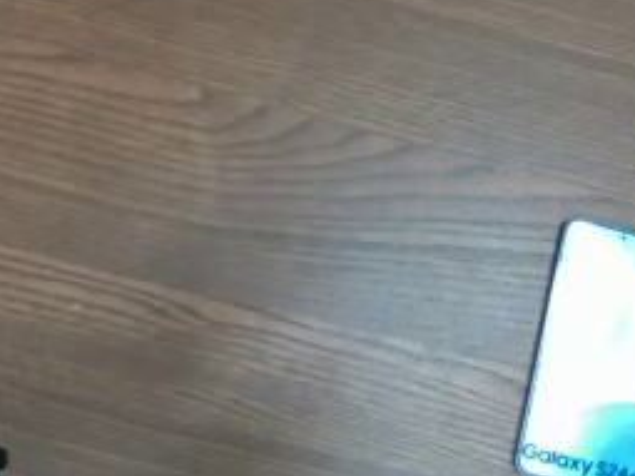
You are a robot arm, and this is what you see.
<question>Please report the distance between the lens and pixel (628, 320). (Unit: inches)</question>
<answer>The depth is 18.9 in.</answer>
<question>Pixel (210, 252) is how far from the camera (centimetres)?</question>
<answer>It's about 48.8 cm away.</answer>
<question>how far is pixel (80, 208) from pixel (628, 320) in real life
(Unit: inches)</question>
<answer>My estimate is 13.2 in.</answer>
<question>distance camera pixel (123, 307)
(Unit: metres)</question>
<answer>The camera is 0.481 m from pixel (123, 307).</answer>
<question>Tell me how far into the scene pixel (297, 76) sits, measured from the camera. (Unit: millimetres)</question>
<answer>508 mm.</answer>
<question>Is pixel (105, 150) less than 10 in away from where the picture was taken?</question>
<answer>No.</answer>
